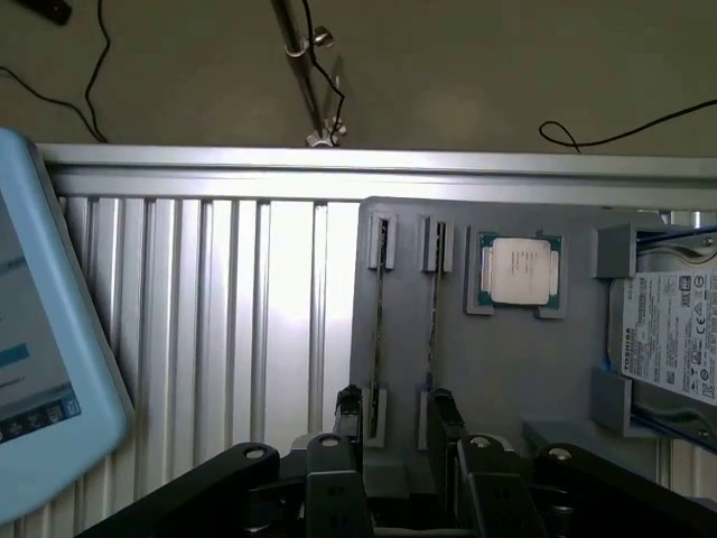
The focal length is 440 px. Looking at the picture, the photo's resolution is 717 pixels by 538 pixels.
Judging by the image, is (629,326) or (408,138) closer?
(629,326)

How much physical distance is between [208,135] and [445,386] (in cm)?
104.4

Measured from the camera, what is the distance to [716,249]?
20.3 cm

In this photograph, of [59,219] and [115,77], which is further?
[115,77]

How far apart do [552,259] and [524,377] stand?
0.079 meters

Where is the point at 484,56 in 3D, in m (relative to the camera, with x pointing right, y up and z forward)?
(0.326, 0.558, 1.124)

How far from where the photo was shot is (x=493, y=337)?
0.292m

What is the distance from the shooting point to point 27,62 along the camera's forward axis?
114.3 cm

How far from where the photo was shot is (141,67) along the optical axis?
1.142 meters

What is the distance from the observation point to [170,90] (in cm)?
113.9

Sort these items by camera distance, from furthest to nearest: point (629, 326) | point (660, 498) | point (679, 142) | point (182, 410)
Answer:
point (679, 142)
point (182, 410)
point (629, 326)
point (660, 498)

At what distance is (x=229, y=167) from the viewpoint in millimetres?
300

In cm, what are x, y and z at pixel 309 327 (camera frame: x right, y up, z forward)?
(-3.2, -3.6, 29.7)

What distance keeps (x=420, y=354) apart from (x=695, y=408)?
0.146 metres

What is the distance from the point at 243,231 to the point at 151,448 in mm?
159

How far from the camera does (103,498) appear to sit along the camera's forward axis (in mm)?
293

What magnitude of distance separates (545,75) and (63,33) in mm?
1260

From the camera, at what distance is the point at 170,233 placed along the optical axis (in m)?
0.298

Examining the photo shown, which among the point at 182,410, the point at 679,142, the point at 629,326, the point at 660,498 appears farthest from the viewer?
the point at 679,142

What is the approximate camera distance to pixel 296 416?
0.295 m

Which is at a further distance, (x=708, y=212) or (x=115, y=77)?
(x=115, y=77)

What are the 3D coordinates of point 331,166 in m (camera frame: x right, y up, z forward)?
(-0.018, 0.073, 0.300)

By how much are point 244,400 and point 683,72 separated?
4.503ft
